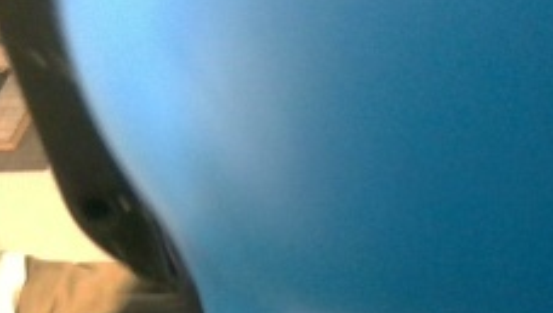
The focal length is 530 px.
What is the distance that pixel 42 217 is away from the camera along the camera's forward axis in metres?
1.143

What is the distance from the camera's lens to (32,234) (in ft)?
3.669

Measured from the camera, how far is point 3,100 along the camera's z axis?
4.631ft

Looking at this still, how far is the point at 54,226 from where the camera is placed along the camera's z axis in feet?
3.678

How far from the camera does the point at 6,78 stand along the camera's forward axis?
1.472 m

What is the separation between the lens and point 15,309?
0.387m
